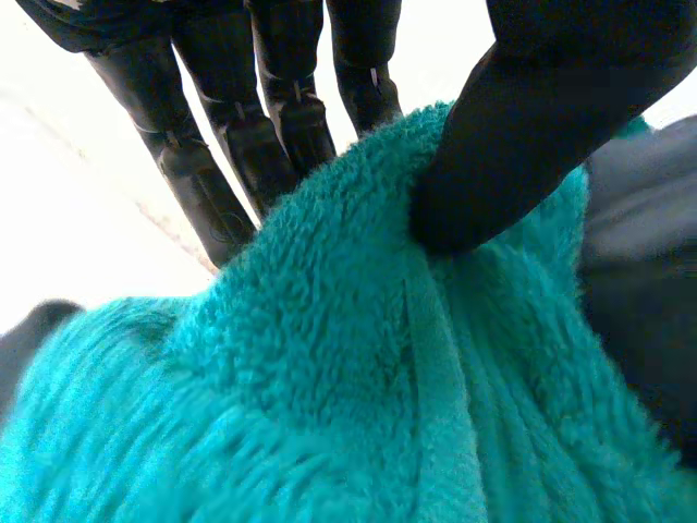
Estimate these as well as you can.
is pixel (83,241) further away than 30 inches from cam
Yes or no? No.
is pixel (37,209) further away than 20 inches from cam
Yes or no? No.
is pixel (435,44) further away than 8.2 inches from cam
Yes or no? Yes.
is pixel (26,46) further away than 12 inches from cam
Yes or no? Yes.
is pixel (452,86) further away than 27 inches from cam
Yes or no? No.
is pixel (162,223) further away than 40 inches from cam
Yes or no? No.
